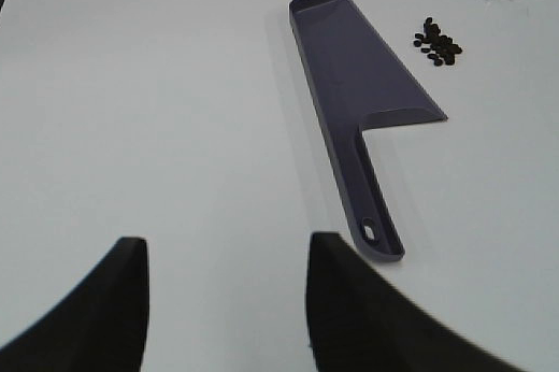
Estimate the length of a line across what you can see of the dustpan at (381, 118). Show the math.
Actual size ≈ 11.3 cm
Endpoints: (322, 136), (436, 103)
Size in pixels = √((436 − 322)² + (136 − 103)²) = 119 px
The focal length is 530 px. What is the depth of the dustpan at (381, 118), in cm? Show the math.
Distance from the camera = focal length × actual size ÷ size in pixels = 530 × 11.3 ÷ 119 = 50.3 cm
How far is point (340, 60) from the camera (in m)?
0.540
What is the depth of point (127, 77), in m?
0.538
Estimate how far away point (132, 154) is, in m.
0.468
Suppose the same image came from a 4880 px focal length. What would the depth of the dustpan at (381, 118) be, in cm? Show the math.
Distance from the camera = focal length × actual size ÷ size in pixels = 4880 × 11.3 ÷ 119 = 463.4 cm
